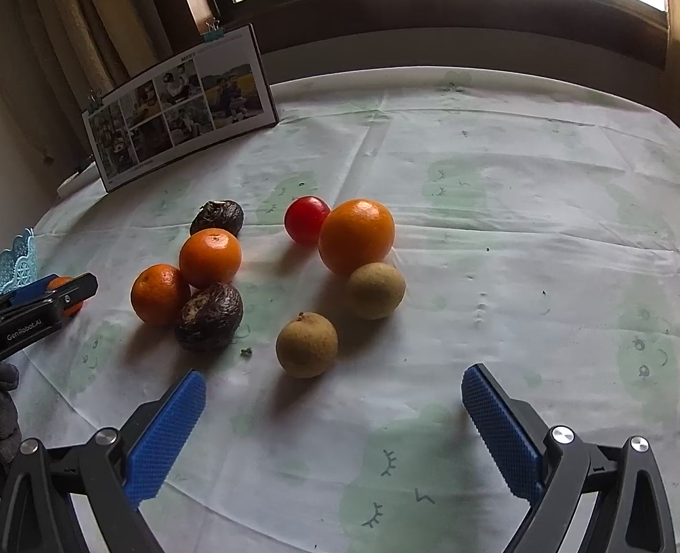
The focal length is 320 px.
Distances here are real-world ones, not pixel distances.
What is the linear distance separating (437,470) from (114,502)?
0.10 metres

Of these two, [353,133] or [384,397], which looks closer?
[384,397]

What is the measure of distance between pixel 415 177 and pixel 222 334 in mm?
167

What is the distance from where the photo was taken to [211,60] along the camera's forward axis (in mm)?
307

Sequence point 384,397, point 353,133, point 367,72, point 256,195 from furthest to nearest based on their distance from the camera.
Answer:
point 367,72, point 353,133, point 256,195, point 384,397

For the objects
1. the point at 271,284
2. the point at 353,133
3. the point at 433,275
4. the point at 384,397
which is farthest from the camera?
the point at 353,133

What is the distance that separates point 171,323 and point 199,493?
10.3 centimetres

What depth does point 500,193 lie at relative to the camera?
19.0 centimetres

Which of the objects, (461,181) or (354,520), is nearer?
(354,520)

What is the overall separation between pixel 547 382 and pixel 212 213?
22.1cm

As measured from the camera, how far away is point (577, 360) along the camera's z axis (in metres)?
0.11

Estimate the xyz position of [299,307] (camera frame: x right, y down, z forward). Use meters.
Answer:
(-0.021, 0.016, 0.165)

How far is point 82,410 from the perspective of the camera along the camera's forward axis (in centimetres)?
14.3

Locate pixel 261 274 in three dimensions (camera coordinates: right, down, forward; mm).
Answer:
(-47, -1, 187)

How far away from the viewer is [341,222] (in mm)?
153

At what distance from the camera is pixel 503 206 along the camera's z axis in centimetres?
18.0

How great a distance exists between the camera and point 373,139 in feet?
0.89

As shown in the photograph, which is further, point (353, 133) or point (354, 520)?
point (353, 133)

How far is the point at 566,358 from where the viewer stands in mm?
111

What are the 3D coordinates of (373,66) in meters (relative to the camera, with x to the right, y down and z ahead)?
(0.077, -0.464, 0.591)

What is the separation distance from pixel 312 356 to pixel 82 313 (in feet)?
0.74

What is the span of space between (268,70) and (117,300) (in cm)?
69.5

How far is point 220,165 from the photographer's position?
12.21 inches
